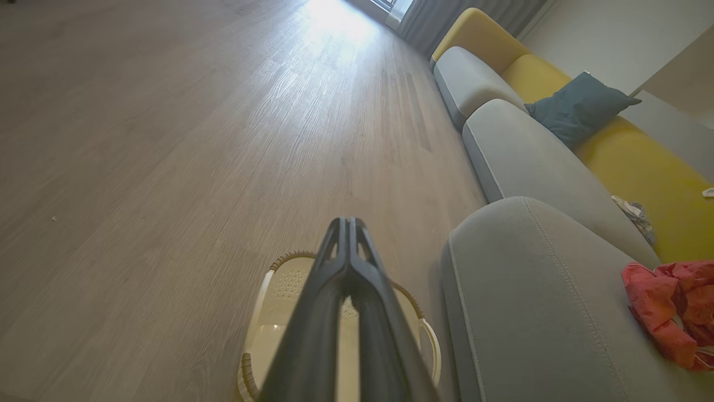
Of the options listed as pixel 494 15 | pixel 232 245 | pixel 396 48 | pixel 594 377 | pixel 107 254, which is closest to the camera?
pixel 594 377

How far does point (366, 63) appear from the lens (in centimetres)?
178.3

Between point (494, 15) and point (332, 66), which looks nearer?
point (332, 66)

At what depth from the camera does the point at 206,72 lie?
2.901 ft

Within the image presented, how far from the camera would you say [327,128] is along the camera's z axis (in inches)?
40.86

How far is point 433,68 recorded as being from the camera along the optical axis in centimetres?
256.7

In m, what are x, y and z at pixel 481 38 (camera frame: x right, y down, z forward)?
(1.107, -1.362, 2.361)

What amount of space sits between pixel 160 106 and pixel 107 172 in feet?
0.84

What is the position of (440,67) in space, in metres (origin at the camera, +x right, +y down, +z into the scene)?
(0.737, -1.094, 2.347)

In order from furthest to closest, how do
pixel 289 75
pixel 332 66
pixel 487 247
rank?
pixel 332 66, pixel 289 75, pixel 487 247

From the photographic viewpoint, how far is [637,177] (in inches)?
47.93

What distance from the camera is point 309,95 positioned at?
1.13 meters

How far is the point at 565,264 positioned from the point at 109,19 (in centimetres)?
138.2

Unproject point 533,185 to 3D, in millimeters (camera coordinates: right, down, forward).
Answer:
(706, -34, 1069)

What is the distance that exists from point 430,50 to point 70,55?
10.660 feet

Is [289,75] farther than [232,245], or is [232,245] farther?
[289,75]

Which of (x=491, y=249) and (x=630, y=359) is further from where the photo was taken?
(x=491, y=249)

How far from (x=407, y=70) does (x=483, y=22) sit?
2.715ft

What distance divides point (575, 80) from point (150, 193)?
2225 mm

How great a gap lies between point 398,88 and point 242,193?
1.43 meters

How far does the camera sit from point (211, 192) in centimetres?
61.7

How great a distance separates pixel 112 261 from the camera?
43.7cm

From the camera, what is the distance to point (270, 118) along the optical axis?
894mm
